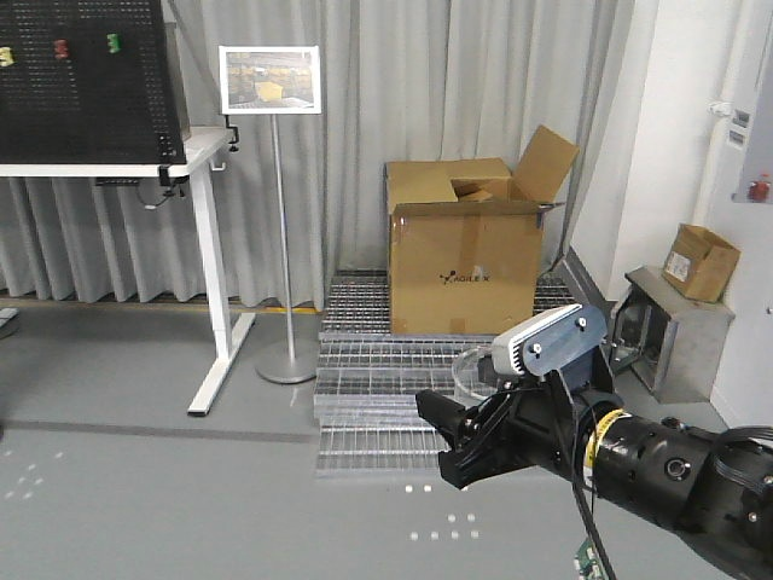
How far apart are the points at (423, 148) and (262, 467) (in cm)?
140.2
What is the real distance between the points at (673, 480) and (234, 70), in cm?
185.0
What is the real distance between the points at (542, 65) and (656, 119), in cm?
47.4
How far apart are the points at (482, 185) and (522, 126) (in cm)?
28.5
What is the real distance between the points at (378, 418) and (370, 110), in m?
1.203
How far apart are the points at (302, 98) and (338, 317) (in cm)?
82.6
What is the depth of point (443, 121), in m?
2.432
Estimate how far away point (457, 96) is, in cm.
234.4
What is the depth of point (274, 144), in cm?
231.4
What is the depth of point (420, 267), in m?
2.005
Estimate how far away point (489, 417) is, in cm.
41.9
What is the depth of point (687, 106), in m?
2.213
